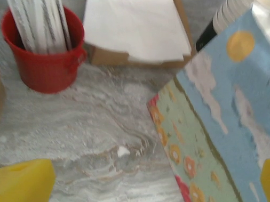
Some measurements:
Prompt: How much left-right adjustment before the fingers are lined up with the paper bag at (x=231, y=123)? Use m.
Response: 0.082 right

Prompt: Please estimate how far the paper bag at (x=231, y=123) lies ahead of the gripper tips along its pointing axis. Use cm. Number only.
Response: 12.4

